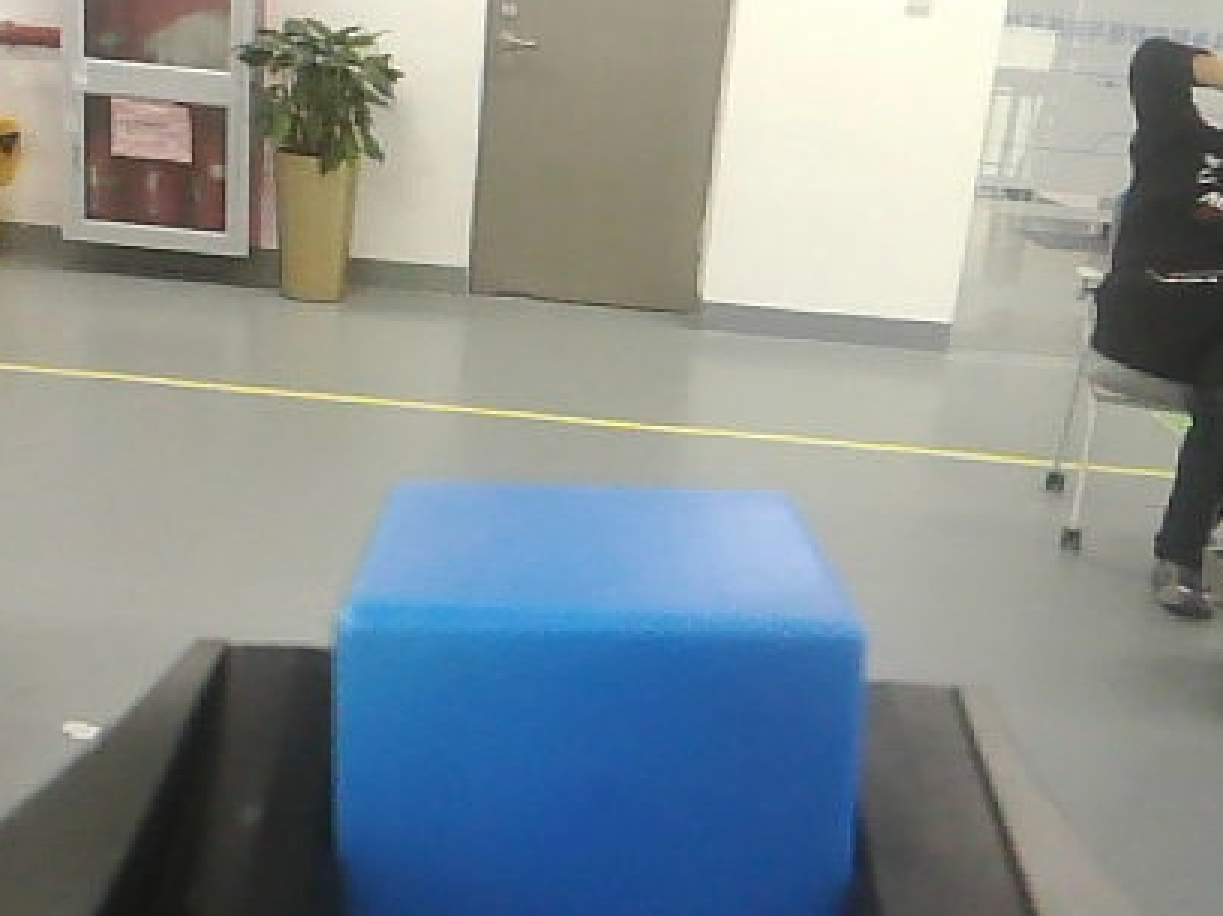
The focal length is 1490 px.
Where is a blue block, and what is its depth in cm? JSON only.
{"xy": [602, 686], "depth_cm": 9.0}
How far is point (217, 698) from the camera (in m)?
0.102
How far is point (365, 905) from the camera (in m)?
0.095
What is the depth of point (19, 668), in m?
2.408
